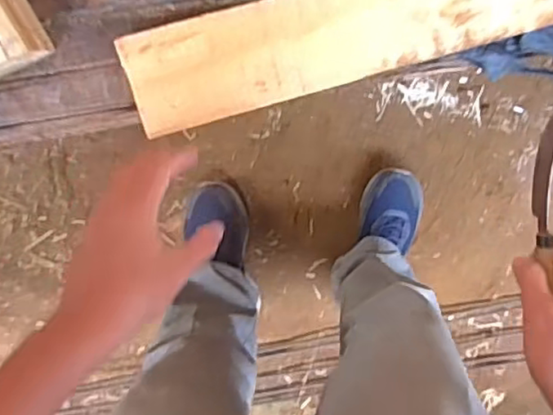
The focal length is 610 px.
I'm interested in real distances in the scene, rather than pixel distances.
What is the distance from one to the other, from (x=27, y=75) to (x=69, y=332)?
0.28 meters

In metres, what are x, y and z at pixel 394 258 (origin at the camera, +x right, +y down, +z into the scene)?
(0.215, 0.089, 1.108)

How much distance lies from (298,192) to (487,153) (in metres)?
0.39

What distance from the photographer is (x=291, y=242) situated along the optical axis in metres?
1.28

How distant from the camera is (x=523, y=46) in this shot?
0.58 meters

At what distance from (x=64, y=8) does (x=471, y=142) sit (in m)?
0.84

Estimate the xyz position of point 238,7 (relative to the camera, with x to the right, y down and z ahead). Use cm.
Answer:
(-3.5, -19.0, 57.8)

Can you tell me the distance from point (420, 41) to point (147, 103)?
0.865 feet

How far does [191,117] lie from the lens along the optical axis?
1.994 ft

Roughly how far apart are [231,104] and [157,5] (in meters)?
0.12

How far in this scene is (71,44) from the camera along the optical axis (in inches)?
24.45

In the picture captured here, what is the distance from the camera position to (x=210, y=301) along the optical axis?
3.584ft

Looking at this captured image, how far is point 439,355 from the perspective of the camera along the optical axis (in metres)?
0.69

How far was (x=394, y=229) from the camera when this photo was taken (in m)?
1.16

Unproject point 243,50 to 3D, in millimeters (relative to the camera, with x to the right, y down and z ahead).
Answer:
(-30, -151, 588)

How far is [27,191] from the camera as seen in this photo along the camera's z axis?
1360mm

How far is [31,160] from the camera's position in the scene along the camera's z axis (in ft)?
4.38
